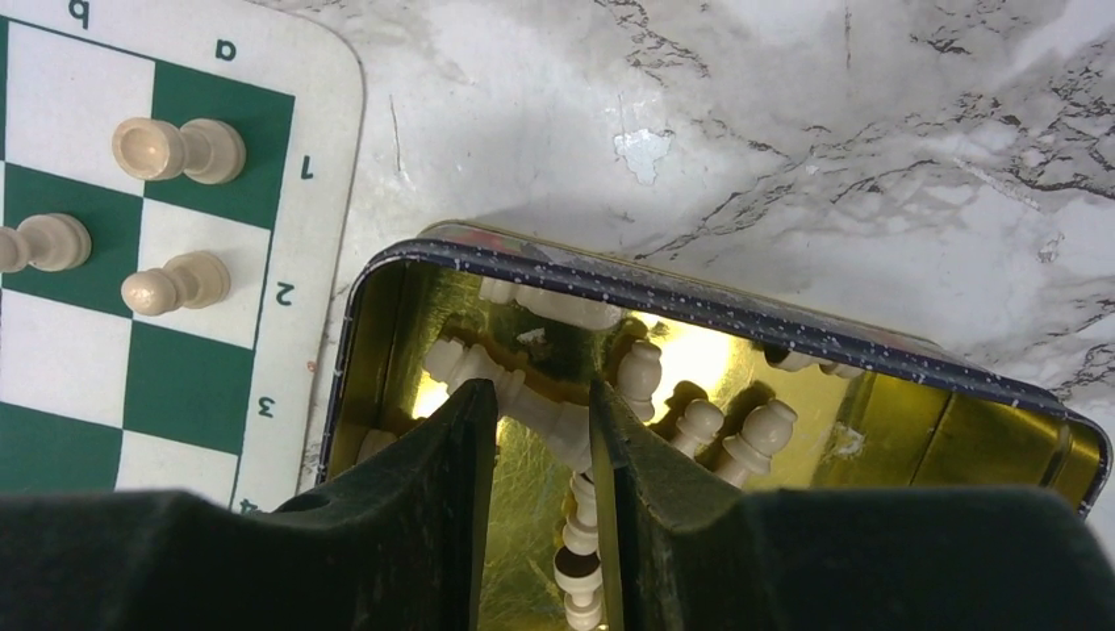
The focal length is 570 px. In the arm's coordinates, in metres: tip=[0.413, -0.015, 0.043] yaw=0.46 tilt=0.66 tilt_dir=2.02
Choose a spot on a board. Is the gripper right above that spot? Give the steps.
Board: pixel (153, 401)
Spot straight below the gripper: (542, 370)
Offset right in the image ≈ -0.122 m
Offset up in the image ≈ -0.011 m
Image right, in the arm's axes = (cos(yaw), sin(yaw)) = (cos(0.46), sin(0.46)) = (0.896, 0.444)
Image up, in the arm's axes = (-sin(yaw), cos(yaw)) = (-0.444, 0.896)
Move = offset right × image right + offset up × image up = -0.122 × (0.896, 0.444) + (-0.011) × (-0.444, 0.896) = (-0.104, -0.064) m
New position = tip + move = (0.413, -0.015) + (-0.104, -0.064) = (0.309, -0.079) m
Length of the move = √((-0.104)² + (-0.064)²) = 0.122 m
Lined up (within 0.02 m)? 0.122 ≥ 0.02, so no
